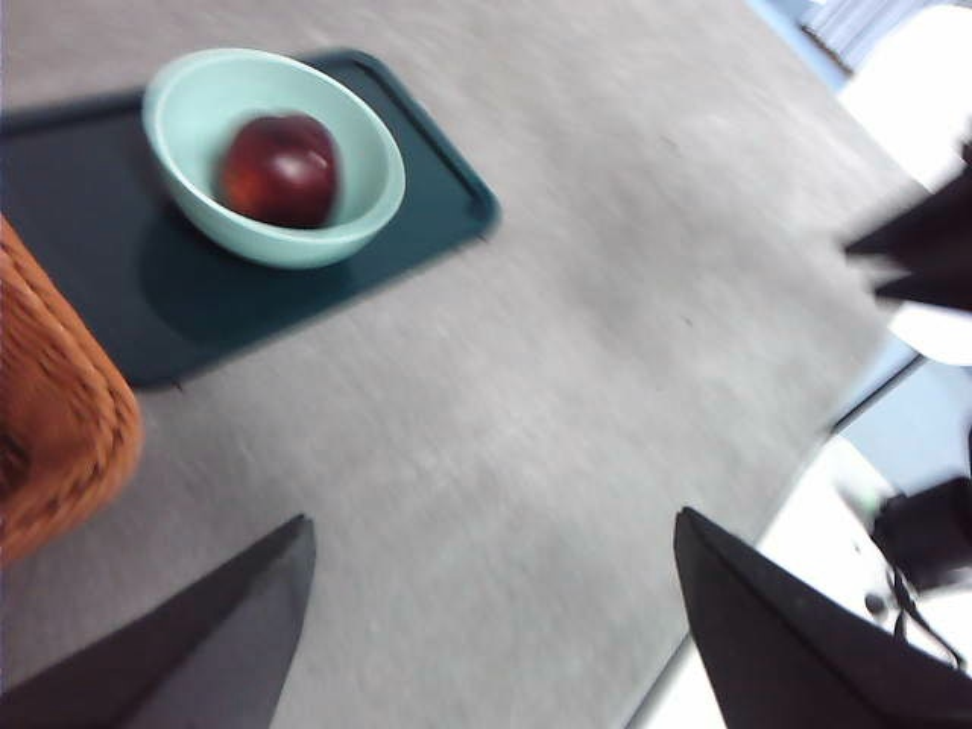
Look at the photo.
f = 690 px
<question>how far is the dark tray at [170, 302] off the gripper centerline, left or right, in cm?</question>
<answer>The side-to-side move that centers the gripper on the dark tray is 16.2 cm to the left.</answer>
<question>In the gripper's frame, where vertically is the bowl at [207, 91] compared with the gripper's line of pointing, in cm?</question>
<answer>Viewed through the wrist-mounted camera, the bowl is displaced vertically from the gripper's boresight by 7.8 cm up.</answer>
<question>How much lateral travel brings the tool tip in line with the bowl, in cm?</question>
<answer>The off-center distance of the bowl from the gripper centerline is 15.0 cm to the left.</answer>
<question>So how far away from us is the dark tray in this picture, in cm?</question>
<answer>The z-distance from the camera to the dark tray is 34.1 cm.</answer>
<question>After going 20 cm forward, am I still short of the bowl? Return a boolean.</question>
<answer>True</answer>
